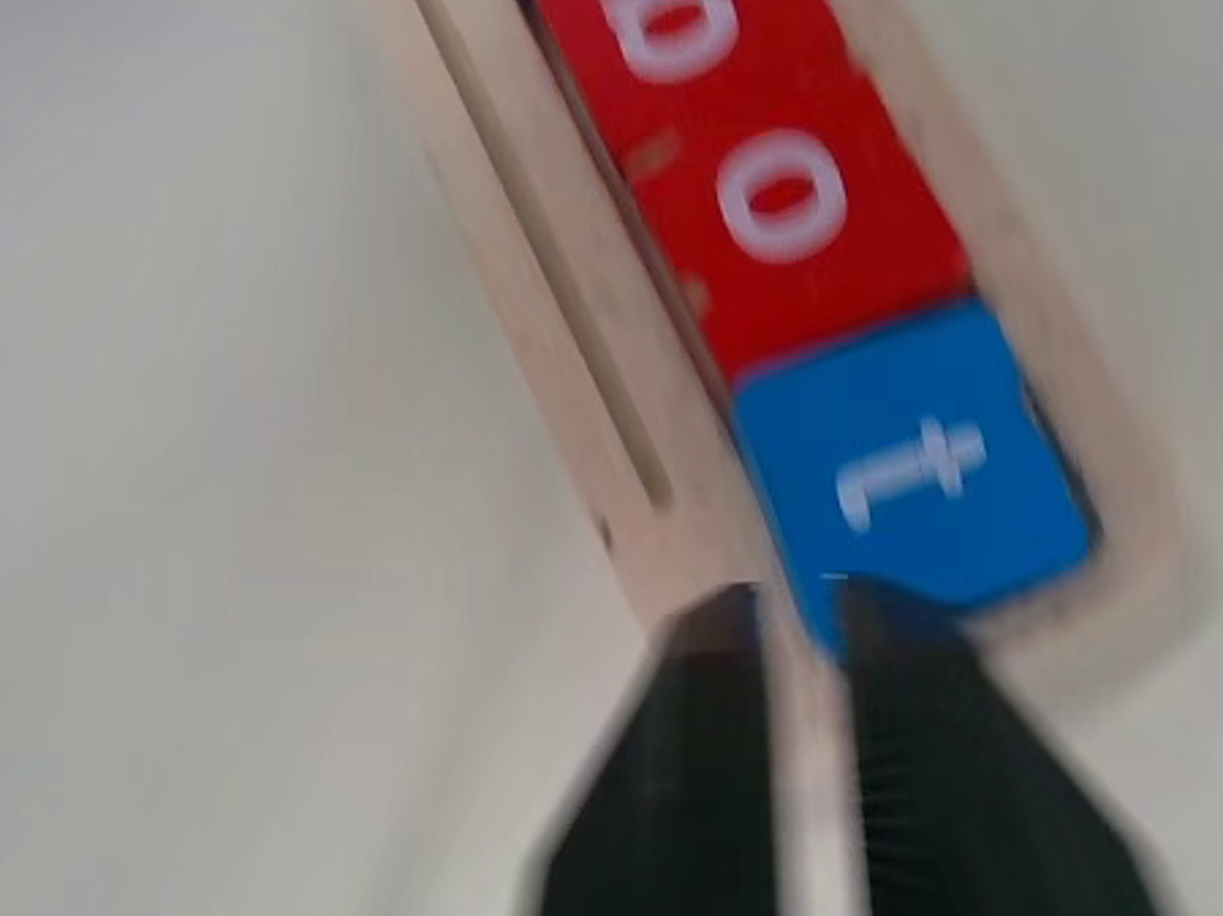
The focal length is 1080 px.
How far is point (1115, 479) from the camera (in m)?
0.121
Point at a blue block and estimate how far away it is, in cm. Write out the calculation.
Location: (903, 466)
Edges: (862, 337), (960, 608)
Size in the image = sqrt((960 - 862)^2 + (608 - 337)^2) = 288 px
Physical size ≈ 3.0 cm
Distance from the camera = focal length * physical size / size in the image = 1080 * 3.0 / 288 = 11.2 cm
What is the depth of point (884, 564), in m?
0.109
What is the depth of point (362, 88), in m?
0.152
